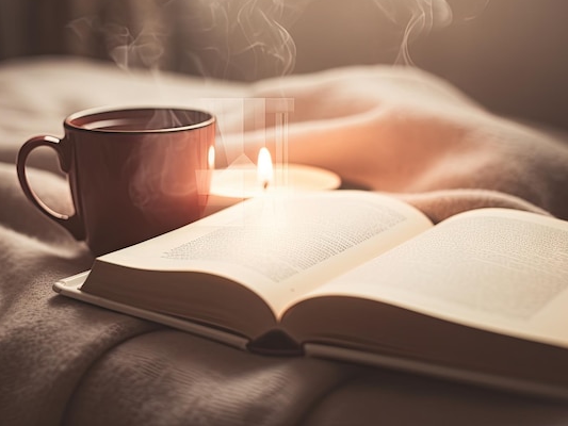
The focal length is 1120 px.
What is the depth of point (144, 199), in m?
0.602
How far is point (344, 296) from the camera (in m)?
0.495
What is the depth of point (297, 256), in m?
0.542
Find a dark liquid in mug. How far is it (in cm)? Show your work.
Pixel: (141, 119)
Endpoints: (71, 123), (210, 116)
Size in the image = √((210 − 71)² + (123 − 116)²) = 139 px
Physical size ≈ 8.1 cm
Distance = focal length × physical size ÷ size in the image = 1120 × 8.1 ÷ 139 = 65.3 cm
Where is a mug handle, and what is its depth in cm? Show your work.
Pixel: (30, 193)
Endpoints: (32, 137), (76, 239)
Size in the image = √((76 − 32)² + (239 − 137)²) = 111 px
Physical size ≈ 6.1 cm
Distance = focal length × physical size ÷ size in the image = 1120 × 6.1 ÷ 111 = 61.5 cm
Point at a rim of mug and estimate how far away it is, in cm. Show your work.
Pixel: (136, 109)
Endpoints: (64, 119), (215, 119)
Size in the image = 215 − 64 = 151 px
Physical size ≈ 8.4 cm
Distance = focal length × physical size ÷ size in the image = 1120 × 8.4 ÷ 151 = 62.3 cm
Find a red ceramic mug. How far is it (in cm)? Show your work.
Pixel: (128, 171)
Endpoints: (26, 195), (211, 154)
Size in the image = √((211 − 26)² + (195 − 154)²) = 189 px
Physical size ≈ 10.3 cm
Distance = focal length × physical size ÷ size in the image = 1120 × 10.3 ÷ 189 = 61.0 cm
